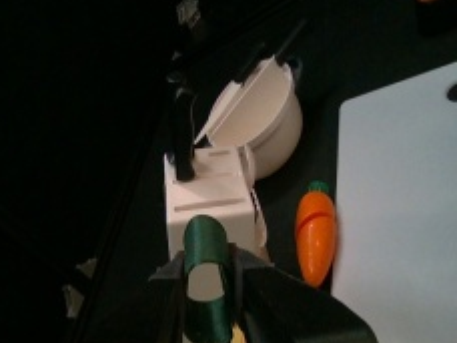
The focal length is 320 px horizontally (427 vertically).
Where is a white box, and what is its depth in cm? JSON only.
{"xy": [215, 195], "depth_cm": 23.9}
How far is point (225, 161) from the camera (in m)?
0.27
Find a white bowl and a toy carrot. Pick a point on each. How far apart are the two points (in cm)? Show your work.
White bowl: at (259, 115), depth ≈ 38.7 cm
Toy carrot: at (315, 235), depth ≈ 28.0 cm
Difference across the image ≈ 11.0 cm
Depth difference = 38.7 − 28.0 = 10.7 cm
Total distance = √(difference across the image² + depth difference²) = √(11.0² + 10.7²) = 15.3 cm
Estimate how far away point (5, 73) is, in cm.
44.7
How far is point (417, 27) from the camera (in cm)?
36.1
